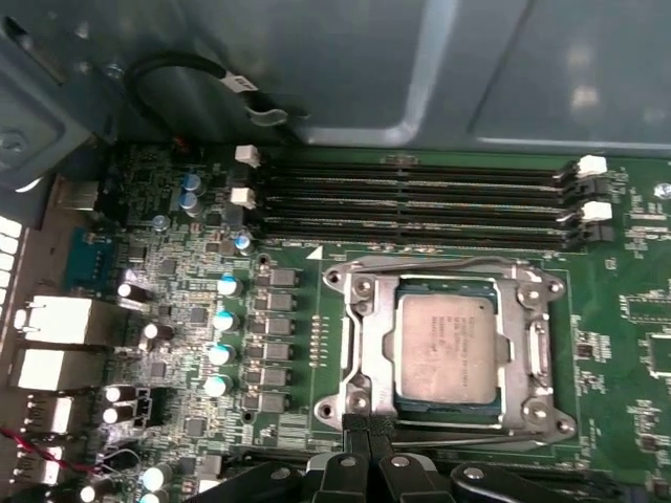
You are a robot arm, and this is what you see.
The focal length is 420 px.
The estimated depth of the cpu cover near (x=519, y=346) from the camera is 17 cm.
The distance separating point (x=600, y=484) and the thin locking lever near (x=476, y=262) is roughly 9 cm.
The Euclidean distance from the green motherboard near (x=157, y=261) to the cpu cover near (x=519, y=346) measures 16 cm.
Point (x=427, y=290) appears at a camera distance of 18 cm.
